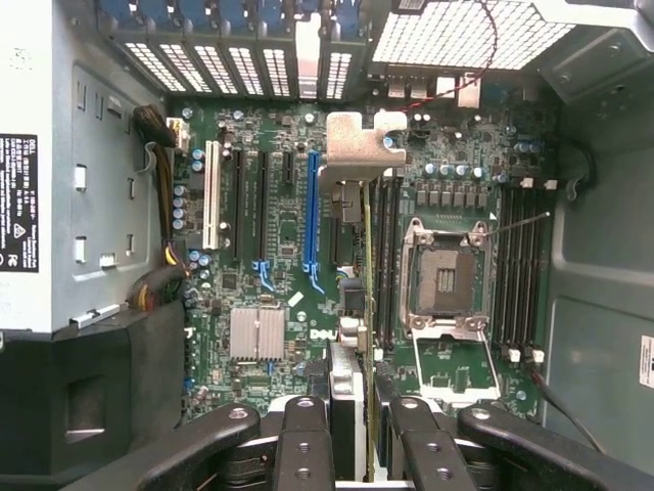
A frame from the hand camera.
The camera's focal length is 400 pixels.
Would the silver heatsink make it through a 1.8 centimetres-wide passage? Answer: No
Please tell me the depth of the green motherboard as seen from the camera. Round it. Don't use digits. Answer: Thirty-four centimetres
